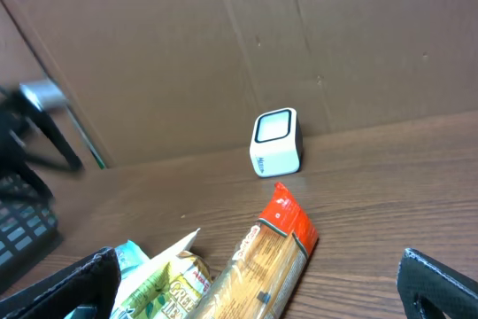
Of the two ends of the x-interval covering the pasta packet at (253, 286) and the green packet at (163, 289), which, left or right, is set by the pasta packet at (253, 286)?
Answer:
right
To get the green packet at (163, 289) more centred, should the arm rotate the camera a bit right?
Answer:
no
